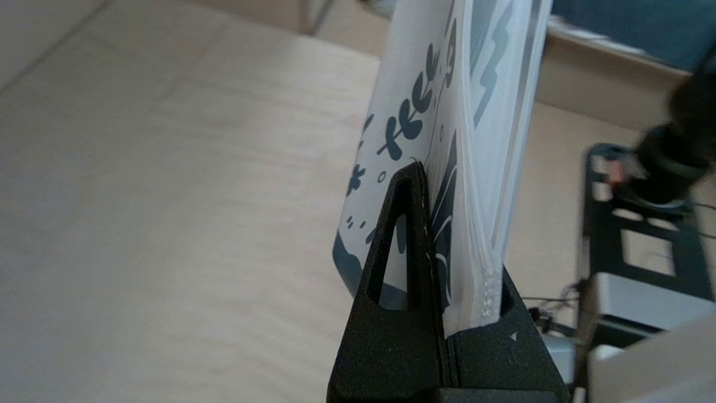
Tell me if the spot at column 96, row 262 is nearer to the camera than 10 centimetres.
no

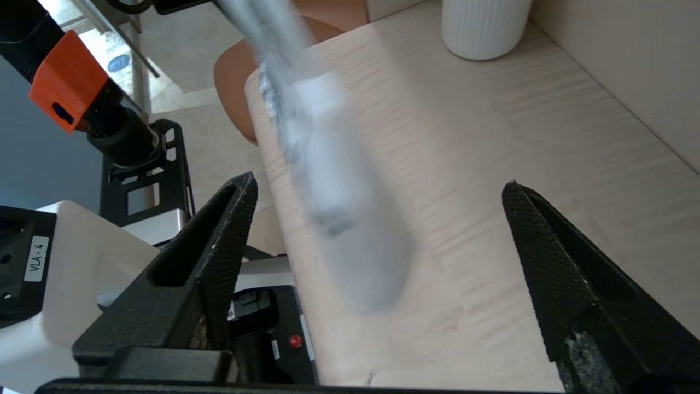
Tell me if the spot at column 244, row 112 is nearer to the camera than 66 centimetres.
no

